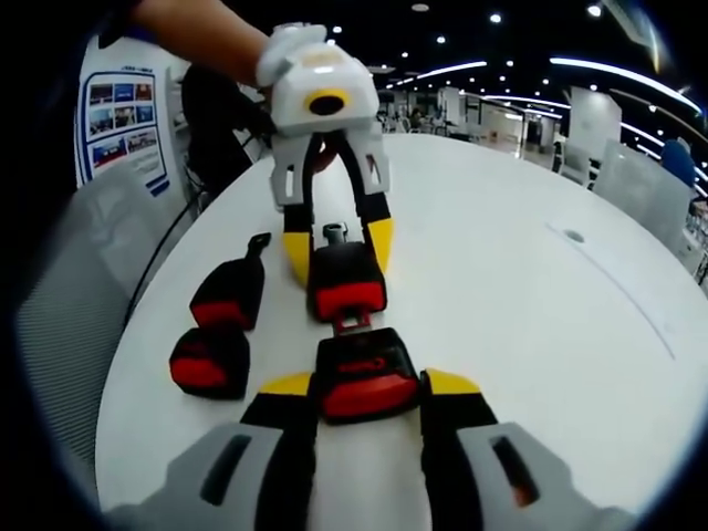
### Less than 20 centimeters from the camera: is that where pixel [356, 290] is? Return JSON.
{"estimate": true}

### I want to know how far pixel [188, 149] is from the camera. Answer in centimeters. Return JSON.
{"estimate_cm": 85.7}

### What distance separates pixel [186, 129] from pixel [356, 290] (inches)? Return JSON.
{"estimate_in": 99.6}

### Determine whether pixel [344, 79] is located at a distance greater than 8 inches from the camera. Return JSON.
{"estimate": false}

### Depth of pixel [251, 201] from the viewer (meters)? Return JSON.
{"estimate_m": 0.402}

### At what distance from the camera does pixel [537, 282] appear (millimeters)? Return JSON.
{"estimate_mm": 180}

